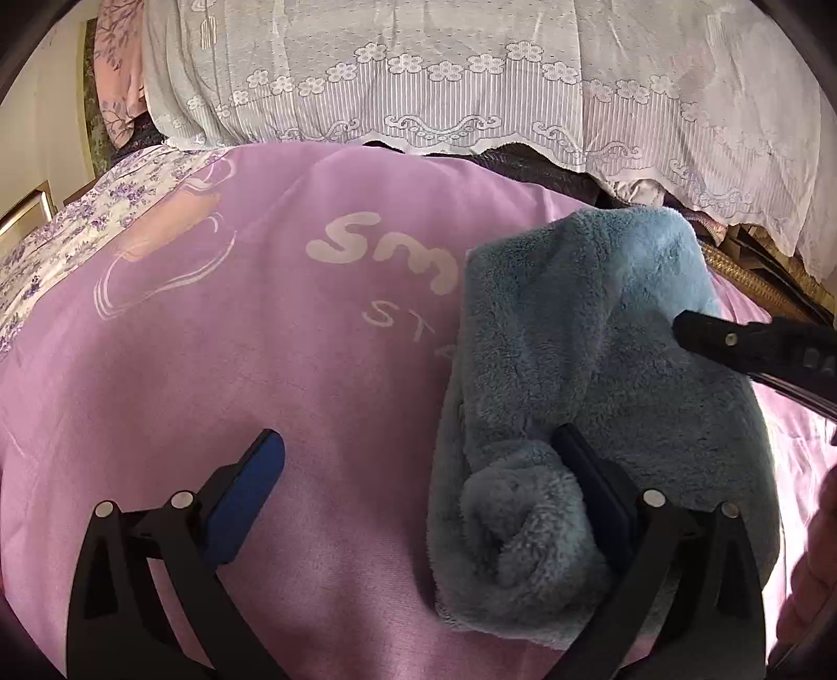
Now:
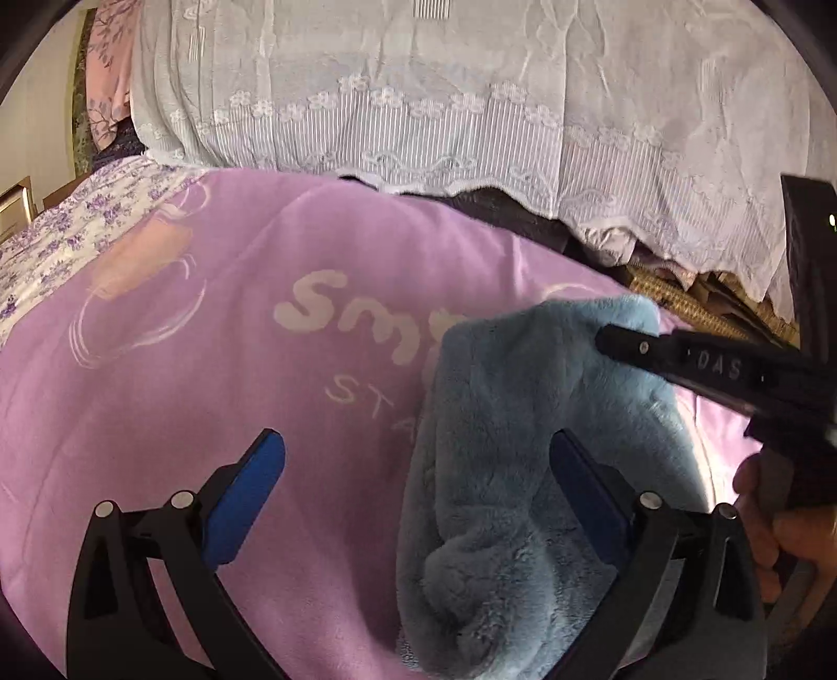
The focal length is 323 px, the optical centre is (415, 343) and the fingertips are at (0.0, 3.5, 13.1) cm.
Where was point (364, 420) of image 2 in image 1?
[405, 343]
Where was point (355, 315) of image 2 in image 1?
[390, 248]
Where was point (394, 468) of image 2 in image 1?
[436, 394]
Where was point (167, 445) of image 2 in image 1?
[191, 379]
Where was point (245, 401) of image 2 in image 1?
[277, 329]
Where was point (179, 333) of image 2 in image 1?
[210, 275]
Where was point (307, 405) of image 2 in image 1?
[343, 329]
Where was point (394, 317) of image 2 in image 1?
[430, 252]
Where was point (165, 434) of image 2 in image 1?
[190, 368]
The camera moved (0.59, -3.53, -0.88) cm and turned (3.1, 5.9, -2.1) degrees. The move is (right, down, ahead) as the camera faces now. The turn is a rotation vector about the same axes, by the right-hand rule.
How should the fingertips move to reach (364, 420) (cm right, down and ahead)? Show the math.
In image 1: (405, 343)
Lens distortion: small
With the camera's turn undone = (405, 343) rotated by (-3.1, -5.9, 2.1) degrees = (371, 360)
Parallax in y = 360 - 420 = -60 px
Pixels from centre = 360 - 343 = 17 px
Depth = (focal length × move down - pixels from centre × move ahead) / parallax = (323 × (-3.53) - 17 × (-0.88)) / (-60) = (-1140.19 - (-14.96)) / (-60) = -1125.23 / (-60) = 18.8 cm
Right of the camera ≈ -3.0 cm
Down from the camera ≈ 4.6 cm
Offset = (right, down, depth) - fingertips = (-3.0, 4.6, 18.8) - (0.0, 3.5, 13.1) = (-3.0, 1.1, 5.7) cm
Between the fingers? no
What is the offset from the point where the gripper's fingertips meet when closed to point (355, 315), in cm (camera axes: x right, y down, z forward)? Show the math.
In image 1: (390, 248)
Lens distortion: small
With the camera's turn undone = (390, 248) rotated by (-3.1, -5.9, 2.1) degrees = (360, 264)
Parallax in y = 264 - 315 = -51 px
Pixels from centre = 264 - 343 = -79 px
Depth = (focal length × move down - pixels from centre × move ahead) / parallax = (323 × (-3.53) - (-79) × (-0.88)) / (-51) = (-1140.19 - 69.52) / (-51) = -1209.71 / (-51) = 23.7 cm
Right of the camera = (x - centre x) × depth / focal length = (355 - 415) × 23.7 / 323 = -4.4 cm
Down from the camera = (y - centre y) × depth / focal length = (315 - 343) × 23.7 / 323 = -2.1 cm
Offset = (right, down, depth) - fingertips = (-4.4, -2.1, 23.7) - (0.0, 3.5, 13.1) = (-4.4, -5.6, 10.6) cm
Between the fingers? no
